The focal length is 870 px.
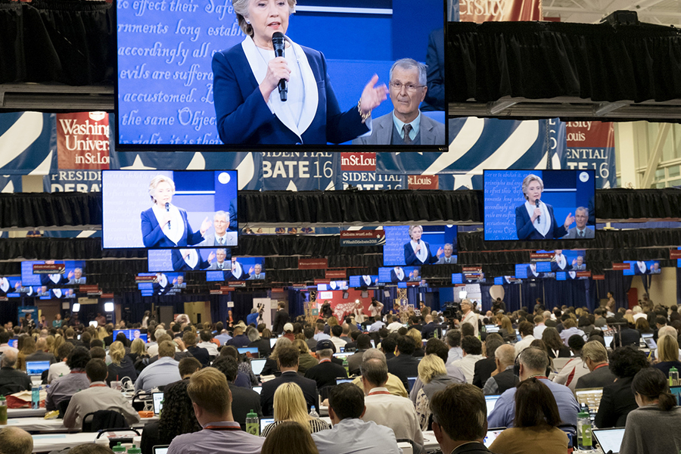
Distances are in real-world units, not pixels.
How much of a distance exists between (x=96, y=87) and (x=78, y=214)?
903cm

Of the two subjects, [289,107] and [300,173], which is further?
[300,173]

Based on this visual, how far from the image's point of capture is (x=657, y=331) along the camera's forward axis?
16.2 m

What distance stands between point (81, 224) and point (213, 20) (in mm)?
10254

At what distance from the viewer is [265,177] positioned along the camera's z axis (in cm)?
1526

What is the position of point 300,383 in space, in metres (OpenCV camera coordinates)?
(-0.38, 1.49, 8.30)

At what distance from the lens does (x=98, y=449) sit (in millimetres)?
3256

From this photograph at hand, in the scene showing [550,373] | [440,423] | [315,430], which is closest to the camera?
[440,423]

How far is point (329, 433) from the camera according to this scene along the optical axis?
4870 mm

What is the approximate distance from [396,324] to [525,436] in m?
16.4

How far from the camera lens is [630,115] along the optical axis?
7742mm

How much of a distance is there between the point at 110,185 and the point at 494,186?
4.98 metres

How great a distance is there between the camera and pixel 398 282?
111ft

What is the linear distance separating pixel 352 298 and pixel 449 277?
1554 centimetres

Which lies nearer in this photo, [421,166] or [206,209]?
[206,209]

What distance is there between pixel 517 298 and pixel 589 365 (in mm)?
36041

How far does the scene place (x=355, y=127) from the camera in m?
5.01

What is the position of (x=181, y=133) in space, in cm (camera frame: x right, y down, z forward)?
(-88, -52, 479)

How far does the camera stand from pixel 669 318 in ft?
60.8

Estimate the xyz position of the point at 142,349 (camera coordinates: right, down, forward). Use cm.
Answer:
(-313, 194, 1370)

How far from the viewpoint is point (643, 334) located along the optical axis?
17.1m

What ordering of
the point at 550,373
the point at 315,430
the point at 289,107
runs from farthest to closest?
the point at 550,373
the point at 315,430
the point at 289,107

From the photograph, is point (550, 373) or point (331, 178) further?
point (331, 178)
